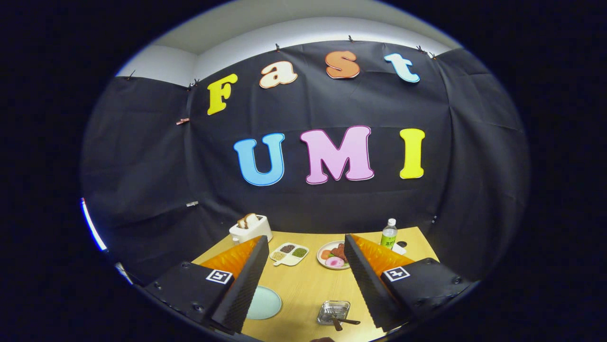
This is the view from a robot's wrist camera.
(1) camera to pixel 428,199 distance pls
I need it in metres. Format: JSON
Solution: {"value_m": 0.768}
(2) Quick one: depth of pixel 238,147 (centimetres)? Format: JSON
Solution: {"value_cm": 88.9}
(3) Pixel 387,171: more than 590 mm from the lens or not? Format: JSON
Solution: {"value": true}
